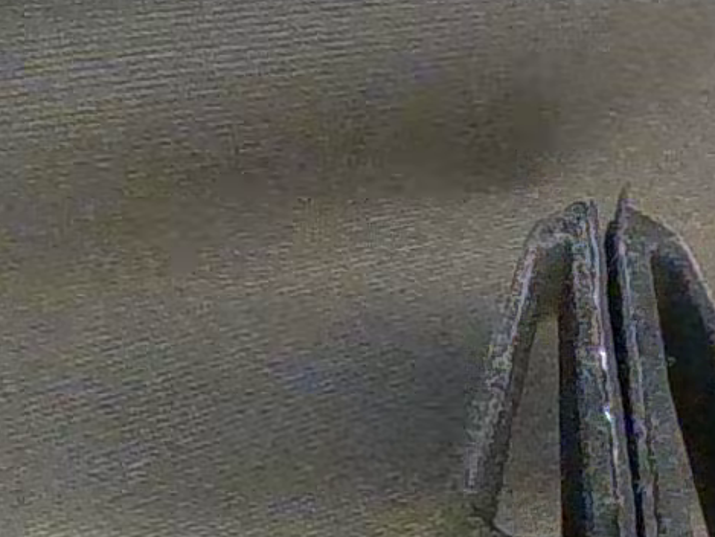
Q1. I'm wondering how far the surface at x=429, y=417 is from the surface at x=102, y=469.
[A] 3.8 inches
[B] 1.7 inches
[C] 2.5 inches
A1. [B]

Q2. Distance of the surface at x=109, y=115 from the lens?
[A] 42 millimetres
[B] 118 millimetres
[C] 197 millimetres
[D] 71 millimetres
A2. [B]

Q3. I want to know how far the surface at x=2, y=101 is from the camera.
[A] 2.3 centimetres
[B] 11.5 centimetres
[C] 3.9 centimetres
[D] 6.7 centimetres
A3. [B]

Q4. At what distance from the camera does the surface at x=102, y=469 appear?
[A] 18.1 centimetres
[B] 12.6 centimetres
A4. [B]

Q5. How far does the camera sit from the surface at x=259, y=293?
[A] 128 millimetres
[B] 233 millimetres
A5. [A]

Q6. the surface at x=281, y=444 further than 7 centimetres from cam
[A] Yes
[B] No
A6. [A]

